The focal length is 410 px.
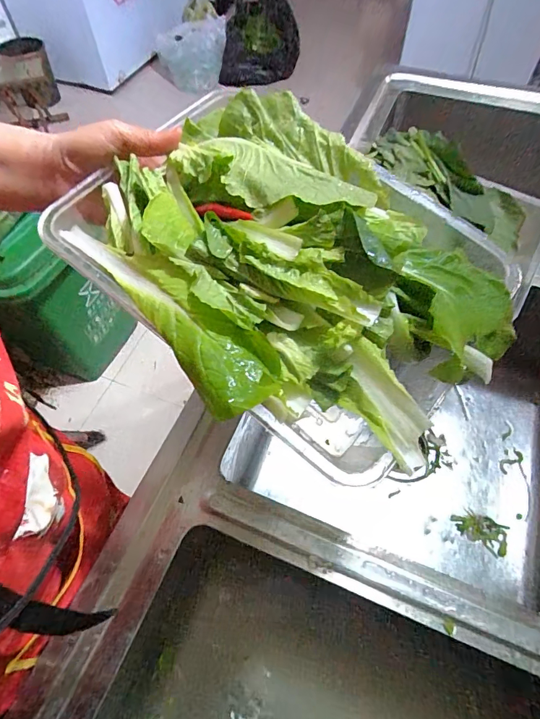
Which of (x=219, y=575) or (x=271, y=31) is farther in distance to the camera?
(x=271, y=31)

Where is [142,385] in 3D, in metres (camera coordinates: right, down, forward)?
(-0.424, 0.086, 1.366)

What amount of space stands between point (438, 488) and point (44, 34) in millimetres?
2650

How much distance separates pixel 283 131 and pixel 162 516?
0.381 metres

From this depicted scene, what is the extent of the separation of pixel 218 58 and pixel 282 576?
2.503 meters

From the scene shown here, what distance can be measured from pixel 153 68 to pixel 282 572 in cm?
255.1

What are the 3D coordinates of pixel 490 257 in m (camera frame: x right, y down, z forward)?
(0.174, -0.081, 0.331)

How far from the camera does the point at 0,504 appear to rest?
0.201m

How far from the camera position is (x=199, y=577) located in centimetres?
48.1

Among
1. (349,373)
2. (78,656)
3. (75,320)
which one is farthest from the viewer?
(75,320)

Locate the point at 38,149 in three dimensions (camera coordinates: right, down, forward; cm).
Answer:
(-18.4, -16.6, 32.9)

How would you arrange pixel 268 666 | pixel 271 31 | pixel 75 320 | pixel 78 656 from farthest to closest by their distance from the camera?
pixel 271 31 → pixel 75 320 → pixel 268 666 → pixel 78 656

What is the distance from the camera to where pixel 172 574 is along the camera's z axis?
0.477 meters

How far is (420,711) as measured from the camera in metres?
0.435

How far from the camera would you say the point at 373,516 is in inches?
24.08

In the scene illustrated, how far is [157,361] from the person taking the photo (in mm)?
1404

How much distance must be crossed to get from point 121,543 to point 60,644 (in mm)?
91

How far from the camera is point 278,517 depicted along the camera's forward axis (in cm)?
41.4

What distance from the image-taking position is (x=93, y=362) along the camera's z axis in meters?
1.292

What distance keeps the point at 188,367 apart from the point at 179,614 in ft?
1.149

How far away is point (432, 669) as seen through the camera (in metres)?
0.448

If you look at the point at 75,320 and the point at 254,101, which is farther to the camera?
the point at 75,320
